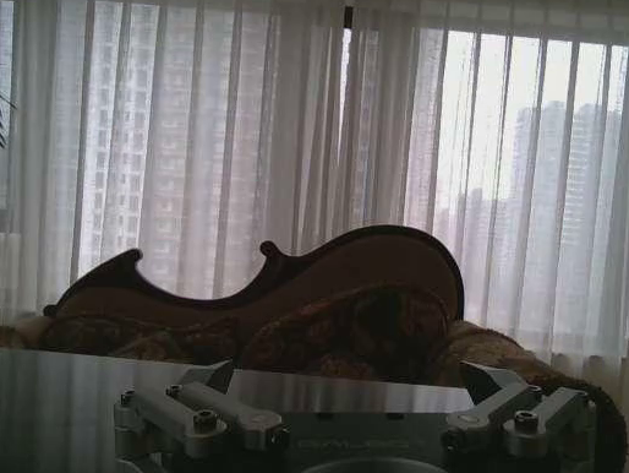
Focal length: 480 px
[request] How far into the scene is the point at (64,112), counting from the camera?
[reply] 2.54 m
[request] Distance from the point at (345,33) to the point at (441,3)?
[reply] 0.52 m
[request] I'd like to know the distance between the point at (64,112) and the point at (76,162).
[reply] 0.27 m
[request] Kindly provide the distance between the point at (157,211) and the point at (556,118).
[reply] 2.14 m
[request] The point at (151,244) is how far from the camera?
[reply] 2.53 m
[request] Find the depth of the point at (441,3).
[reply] 2.52 m
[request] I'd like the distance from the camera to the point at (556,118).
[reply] 2.49 m
